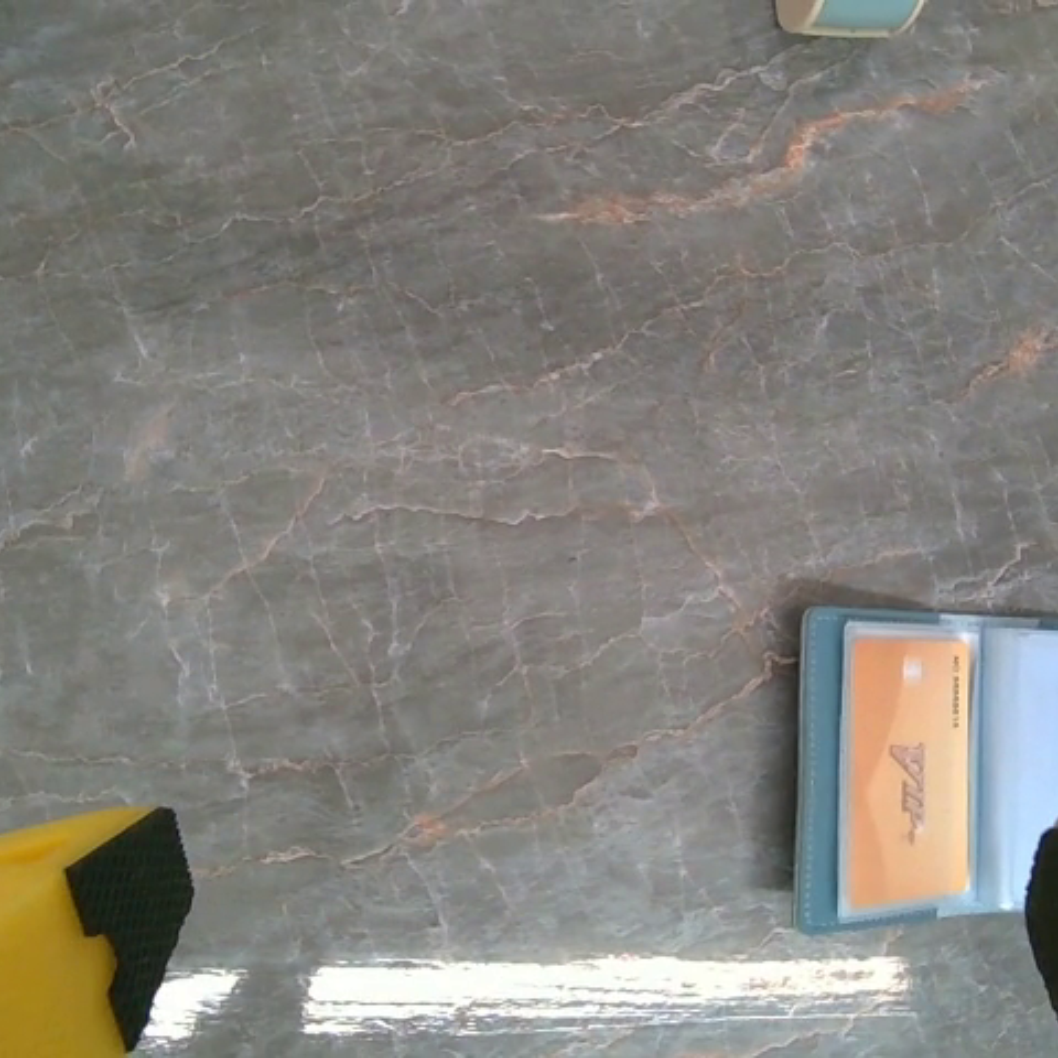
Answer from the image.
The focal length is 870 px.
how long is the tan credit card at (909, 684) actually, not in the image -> About 0.087 m.
